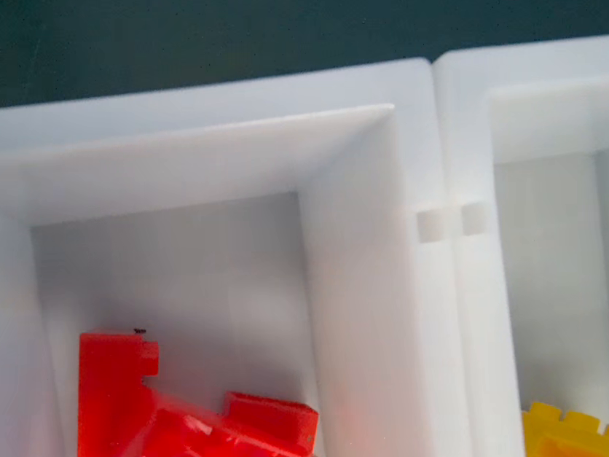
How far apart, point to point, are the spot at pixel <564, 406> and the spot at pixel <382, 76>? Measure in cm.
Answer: Approx. 15.7 centimetres
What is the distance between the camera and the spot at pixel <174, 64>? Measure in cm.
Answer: Approx. 18.6 centimetres
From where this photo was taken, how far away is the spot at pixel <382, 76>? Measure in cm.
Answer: Approx. 12.3 centimetres
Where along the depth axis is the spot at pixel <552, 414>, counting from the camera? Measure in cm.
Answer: Approx. 19.1 centimetres
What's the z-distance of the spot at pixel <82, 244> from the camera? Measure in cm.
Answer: Approx. 16.7 centimetres
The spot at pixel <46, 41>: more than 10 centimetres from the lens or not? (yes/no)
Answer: Yes
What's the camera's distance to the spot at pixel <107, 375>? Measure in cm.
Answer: Approx. 13.8 centimetres
